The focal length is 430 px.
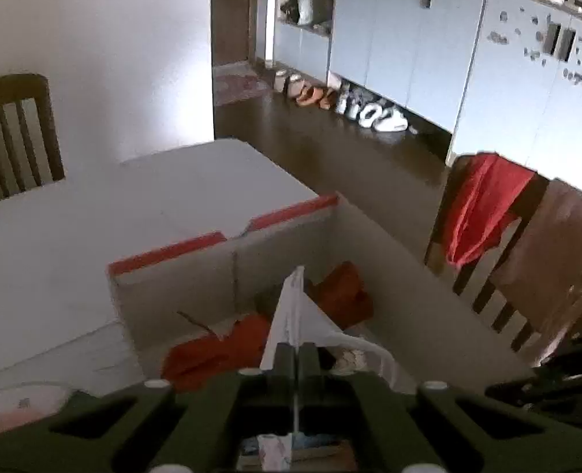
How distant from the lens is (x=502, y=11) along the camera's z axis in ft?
4.907

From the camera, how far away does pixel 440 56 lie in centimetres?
186.1

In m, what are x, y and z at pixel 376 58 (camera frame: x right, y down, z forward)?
(0.469, -0.987, 2.213)

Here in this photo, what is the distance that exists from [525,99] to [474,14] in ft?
1.465

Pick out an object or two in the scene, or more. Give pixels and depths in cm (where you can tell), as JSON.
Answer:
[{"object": "box", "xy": [193, 285], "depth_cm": 33.8}, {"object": "white dotted bag", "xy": [291, 308]}]

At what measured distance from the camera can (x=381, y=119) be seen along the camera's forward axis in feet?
7.482

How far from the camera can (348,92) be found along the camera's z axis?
8.164ft

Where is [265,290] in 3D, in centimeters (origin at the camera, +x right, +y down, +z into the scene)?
(-2.3, 4.9, 39.2)

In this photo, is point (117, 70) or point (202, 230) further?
point (117, 70)

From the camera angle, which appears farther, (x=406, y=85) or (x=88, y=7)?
(x=406, y=85)

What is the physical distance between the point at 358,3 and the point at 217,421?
248.6 cm

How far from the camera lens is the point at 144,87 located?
3.978ft

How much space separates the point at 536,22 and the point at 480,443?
187.9 centimetres

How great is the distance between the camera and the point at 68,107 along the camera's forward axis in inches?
43.09

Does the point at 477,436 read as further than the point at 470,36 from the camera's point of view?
No

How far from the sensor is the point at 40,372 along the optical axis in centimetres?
32.8

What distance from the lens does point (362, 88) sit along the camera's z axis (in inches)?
97.46

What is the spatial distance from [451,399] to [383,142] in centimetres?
226.8
